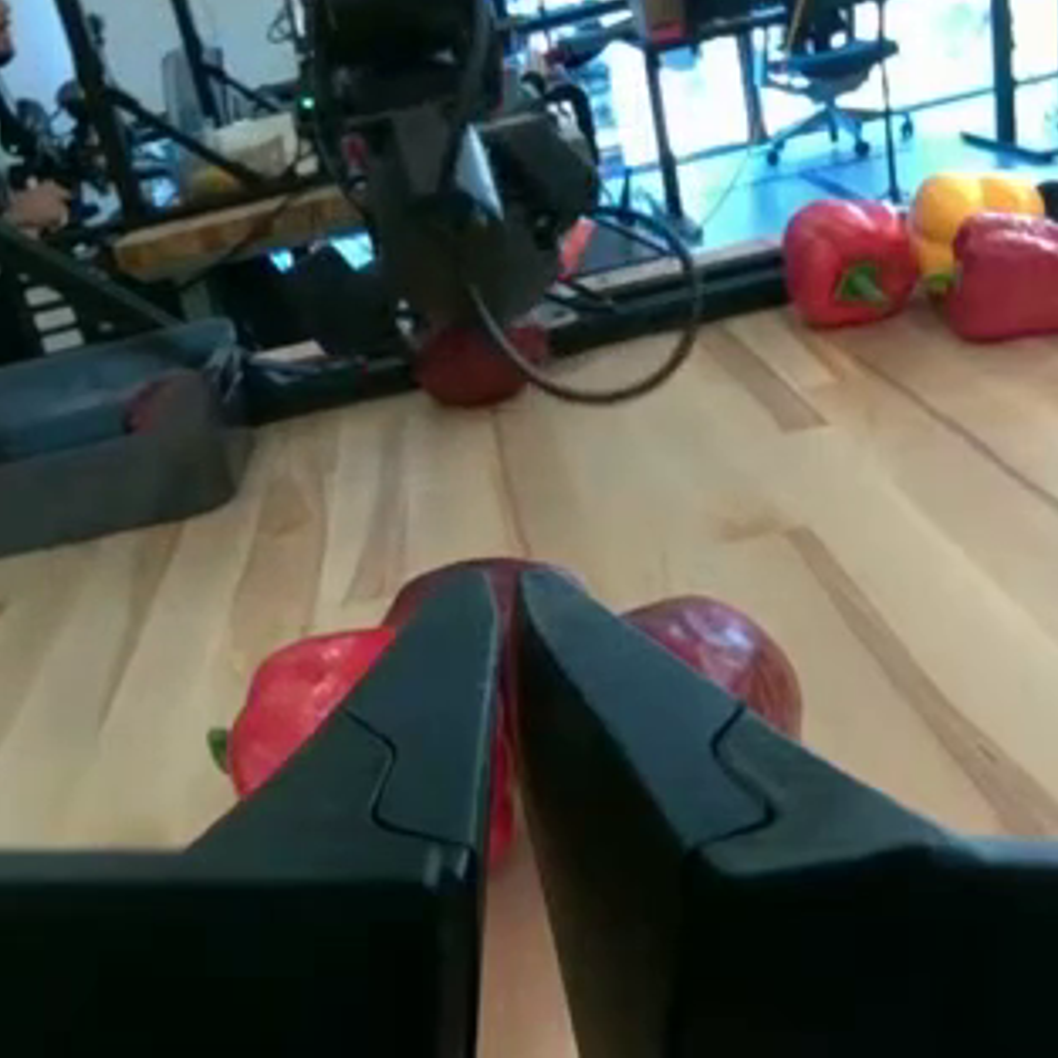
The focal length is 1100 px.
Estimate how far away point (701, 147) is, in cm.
403.5
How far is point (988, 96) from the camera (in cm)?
403.5
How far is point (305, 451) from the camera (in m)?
0.708
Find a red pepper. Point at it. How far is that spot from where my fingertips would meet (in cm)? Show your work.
Where the fingertips would meet: at (523, 635), depth ≈ 10.9 cm
Red pepper: at (1025, 261), depth ≈ 59.3 cm
Ahead = object depth - fingertip depth = 59.3 - 10.9 = 48.4 cm
Right of the fingertips ≈ 32.2 cm
Down from the fingertips ≈ -12.0 cm
Total distance = √(ahead² + right² + down²) = √(48.4² + 32.2² + (-12.0)²) = 59.4 cm
